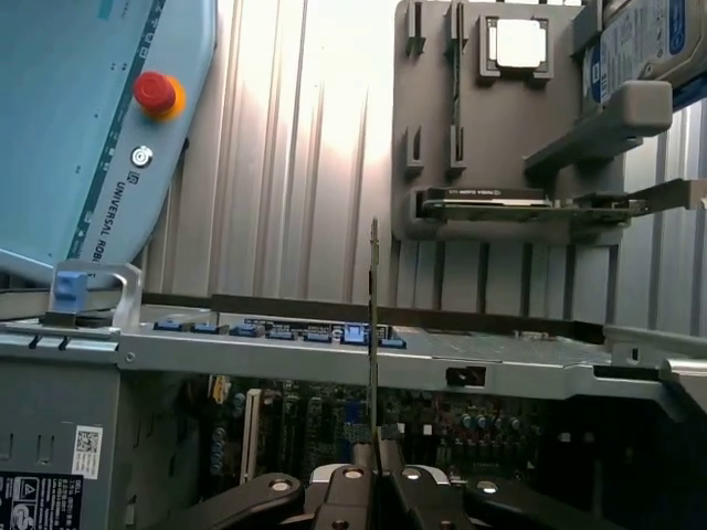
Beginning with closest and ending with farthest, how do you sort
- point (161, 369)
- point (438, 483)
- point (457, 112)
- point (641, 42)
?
1. point (438, 483)
2. point (161, 369)
3. point (641, 42)
4. point (457, 112)

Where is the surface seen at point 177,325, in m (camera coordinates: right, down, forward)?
(-0.099, 0.031, 0.246)

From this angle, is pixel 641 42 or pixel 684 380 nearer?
pixel 684 380

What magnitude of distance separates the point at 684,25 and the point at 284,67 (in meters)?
0.296

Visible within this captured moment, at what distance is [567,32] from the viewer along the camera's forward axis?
0.391m

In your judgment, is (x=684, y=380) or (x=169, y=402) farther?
(x=169, y=402)

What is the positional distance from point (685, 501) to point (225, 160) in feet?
1.373

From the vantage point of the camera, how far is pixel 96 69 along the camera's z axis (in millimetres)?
351

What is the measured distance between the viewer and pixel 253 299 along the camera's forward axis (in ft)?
1.200

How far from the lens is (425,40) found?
14.43 inches

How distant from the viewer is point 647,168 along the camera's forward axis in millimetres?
397

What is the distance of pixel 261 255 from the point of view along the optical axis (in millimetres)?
380

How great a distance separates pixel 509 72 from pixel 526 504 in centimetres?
38.1

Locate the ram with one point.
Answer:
(375,320)

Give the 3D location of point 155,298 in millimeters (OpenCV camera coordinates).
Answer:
(-170, 25, 373)

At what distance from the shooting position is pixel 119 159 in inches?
13.68

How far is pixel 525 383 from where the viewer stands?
218 millimetres

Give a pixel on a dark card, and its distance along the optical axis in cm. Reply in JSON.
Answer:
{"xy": [486, 195], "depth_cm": 31.1}

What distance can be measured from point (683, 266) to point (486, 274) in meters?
0.184
